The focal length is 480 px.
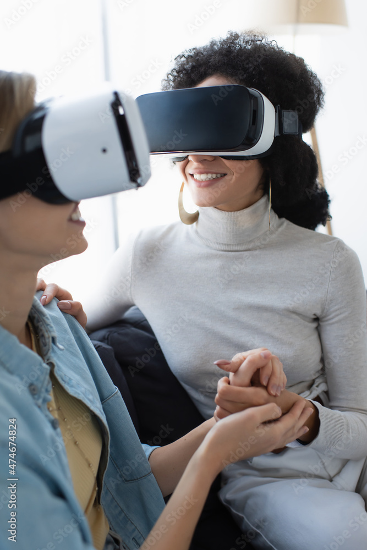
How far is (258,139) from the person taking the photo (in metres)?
1.00

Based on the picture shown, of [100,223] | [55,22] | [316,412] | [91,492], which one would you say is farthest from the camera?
[100,223]

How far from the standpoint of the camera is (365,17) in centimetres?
215

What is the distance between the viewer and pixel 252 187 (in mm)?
1156

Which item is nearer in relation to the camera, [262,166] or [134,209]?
[262,166]

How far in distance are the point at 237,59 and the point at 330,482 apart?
1.00m

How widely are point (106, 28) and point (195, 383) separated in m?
2.09

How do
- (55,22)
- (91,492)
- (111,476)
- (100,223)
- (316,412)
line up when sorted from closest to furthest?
1. (91,492)
2. (111,476)
3. (316,412)
4. (55,22)
5. (100,223)

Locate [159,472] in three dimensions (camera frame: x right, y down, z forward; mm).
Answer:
(-46, 376, 911)

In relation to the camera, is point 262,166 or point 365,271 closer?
point 262,166

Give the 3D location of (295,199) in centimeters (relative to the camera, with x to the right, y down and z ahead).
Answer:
(29, -20, 126)

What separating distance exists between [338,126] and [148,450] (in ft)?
6.43

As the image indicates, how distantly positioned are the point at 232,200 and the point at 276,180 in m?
0.15

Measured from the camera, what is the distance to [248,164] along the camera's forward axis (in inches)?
43.9

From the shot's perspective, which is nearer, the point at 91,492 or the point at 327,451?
the point at 91,492

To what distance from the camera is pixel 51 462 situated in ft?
1.90

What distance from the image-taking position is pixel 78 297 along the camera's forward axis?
2.36 m

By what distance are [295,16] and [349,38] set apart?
49 cm

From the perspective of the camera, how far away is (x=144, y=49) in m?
2.52

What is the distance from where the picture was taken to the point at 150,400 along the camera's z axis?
1.17 m

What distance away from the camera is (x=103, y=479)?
852 mm

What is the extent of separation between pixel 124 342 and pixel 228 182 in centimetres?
48

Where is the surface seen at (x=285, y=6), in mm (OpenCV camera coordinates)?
(400, -1051, 1872)
